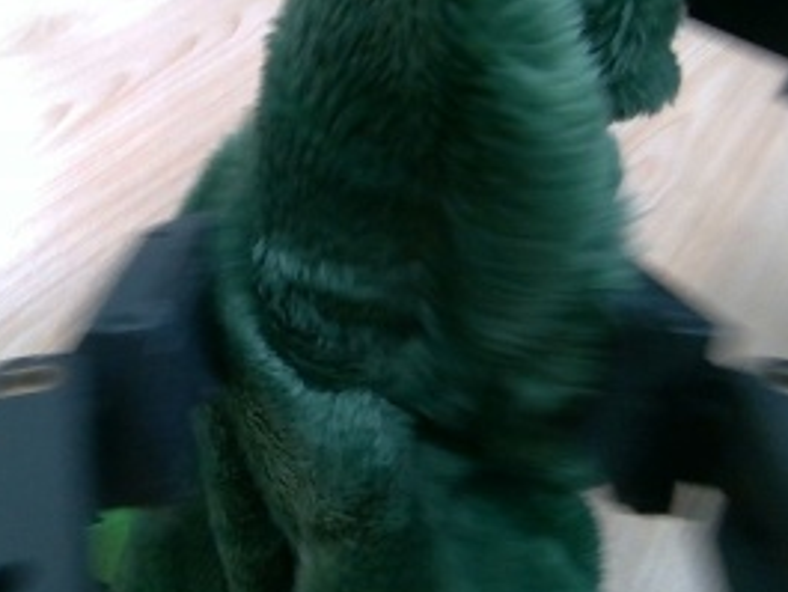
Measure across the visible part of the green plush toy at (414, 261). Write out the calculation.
Physical size ≈ 5.4 cm
Opposite edges: (219, 233), (613, 291)
Apparent size = √((613 - 219)² + (291 - 233)²) = 398 px
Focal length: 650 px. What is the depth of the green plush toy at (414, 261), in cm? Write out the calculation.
Distance from the camera = focal length × physical size / apparent size = 650 × 5.4 / 398 = 8.8 cm
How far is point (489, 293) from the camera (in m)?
0.082
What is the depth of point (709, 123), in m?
0.347
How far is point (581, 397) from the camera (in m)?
0.084
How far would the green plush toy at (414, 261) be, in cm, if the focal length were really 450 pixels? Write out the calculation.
Distance from the camera = focal length × physical size / apparent size = 450 × 5.4 / 398 = 6.1 cm
